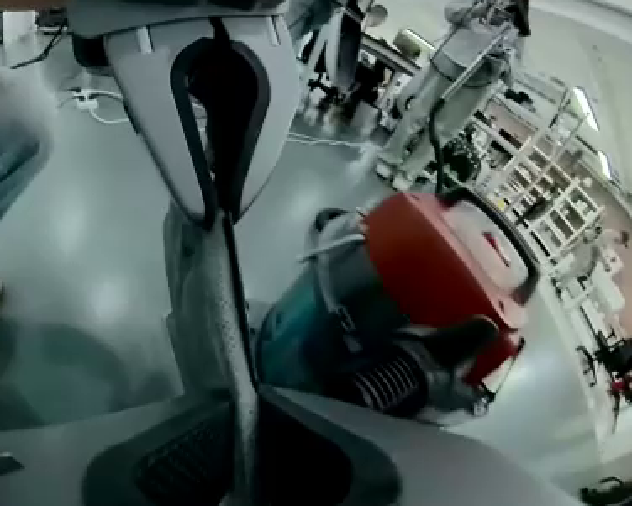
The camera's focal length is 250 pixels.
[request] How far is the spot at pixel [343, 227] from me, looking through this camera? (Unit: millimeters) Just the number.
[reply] 282
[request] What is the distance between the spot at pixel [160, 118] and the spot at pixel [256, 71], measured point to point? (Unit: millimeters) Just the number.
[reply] 55
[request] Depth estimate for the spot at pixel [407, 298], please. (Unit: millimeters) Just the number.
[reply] 204
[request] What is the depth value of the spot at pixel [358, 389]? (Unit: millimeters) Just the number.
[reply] 132
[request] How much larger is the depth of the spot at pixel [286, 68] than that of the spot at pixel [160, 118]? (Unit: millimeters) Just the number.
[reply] 32
